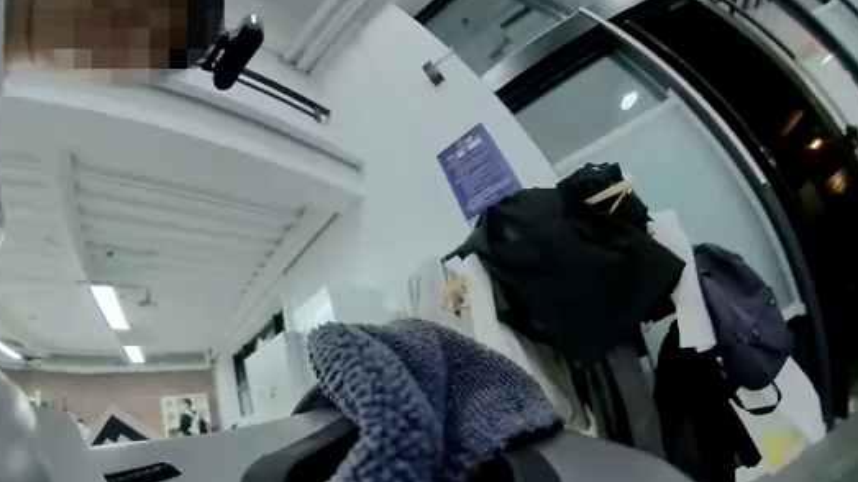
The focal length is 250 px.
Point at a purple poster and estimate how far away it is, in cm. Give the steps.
Location: (481, 176)
Edge pixels: (451, 188), (501, 155)
Size in pixels = √((501 − 451)² + (188 − 155)²) = 60 px
Physical size ≈ 28.3 cm
Depth = focal length × physical size / size in pixels = 250 × 28.3 / 60 = 117.9 cm
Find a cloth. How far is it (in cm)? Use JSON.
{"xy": [579, 276], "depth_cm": 48.8}
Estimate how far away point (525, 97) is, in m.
1.362
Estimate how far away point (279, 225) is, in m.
2.074
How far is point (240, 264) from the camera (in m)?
2.402
